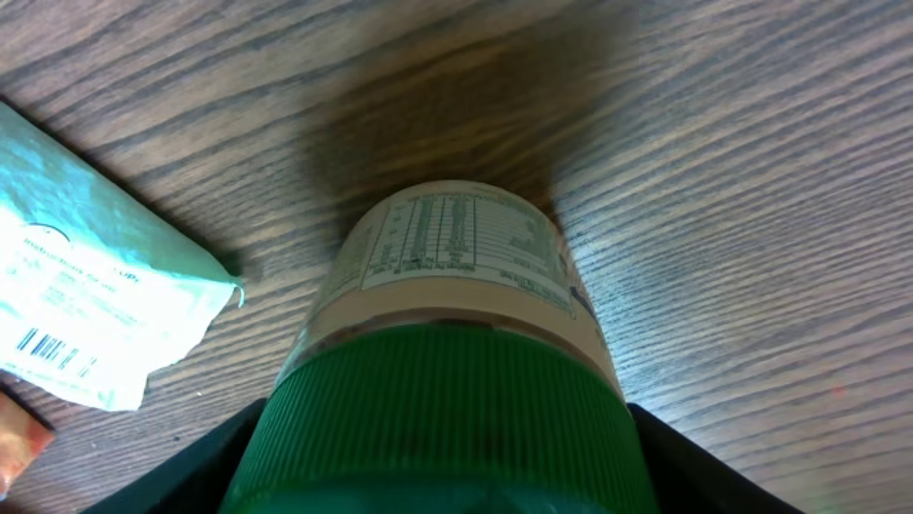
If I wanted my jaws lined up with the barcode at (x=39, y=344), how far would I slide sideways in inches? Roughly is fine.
Left by 5in.

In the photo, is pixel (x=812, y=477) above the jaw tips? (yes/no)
No.

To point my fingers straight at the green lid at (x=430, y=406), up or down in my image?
Up.

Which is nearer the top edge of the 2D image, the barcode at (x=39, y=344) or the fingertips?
The barcode at (x=39, y=344).

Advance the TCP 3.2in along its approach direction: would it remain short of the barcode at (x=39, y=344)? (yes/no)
No.

